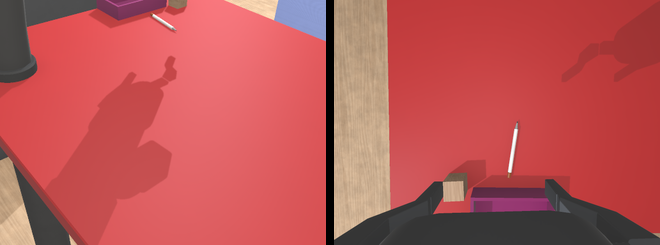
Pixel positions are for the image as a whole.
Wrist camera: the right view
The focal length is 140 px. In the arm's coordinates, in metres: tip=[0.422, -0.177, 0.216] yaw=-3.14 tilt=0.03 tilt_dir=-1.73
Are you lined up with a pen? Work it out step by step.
Pen: pixel (513, 151)
Where the gripper would land: (493, 146)
Error right in the picture: about 0.036 m
Error up in the picture: about -0.009 m
Picture right, in the arm's axes = (cos(yaw), sin(yaw)) = (cos(-3.14), sin(-3.14)) = (-1.000, -0.002)
Picture up, in the arm's axes = (-sin(yaw), cos(yaw)) = (0.002, -1.000)
Move = error right * picture right + error up * picture up = 0.036 * (-1.000, -0.002) + (-0.009) * (0.002, -1.000) = (-0.036, 0.009) m
Goal = tip + move = (0.422, -0.177) + (-0.036, 0.009) = (0.386, -0.168) m
Distance to move = sqrt((-0.036)^2 + 0.009^2) = 0.037 m
Lined up (within 0.02 m)? 0.037 >= 0.02, so no
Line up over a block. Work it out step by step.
Block: pixel (455, 186)
Where the gripper would land: (493, 146)
Error right in the picture: about -0.065 m
Error up in the picture: about -0.061 m
Picture right, in the arm's axes = (cos(yaw), sin(yaw)) = (cos(-3.14), sin(-3.14)) = (-1.000, -0.002)
Picture up, in the arm's axes = (-sin(yaw), cos(yaw)) = (0.002, -1.000)
Move = error right * picture right + error up * picture up = -0.065 * (-1.000, -0.002) + (-0.061) * (0.002, -1.000) = (0.065, 0.061) m
Goal = tip + move = (0.422, -0.177) + (0.065, 0.061) = (0.487, -0.116) m
Distance to move = sqrt(0.065^2 + 0.061^2) = 0.089 m
Lined up already (within 0.02 m)? 0.089 >= 0.02, so no
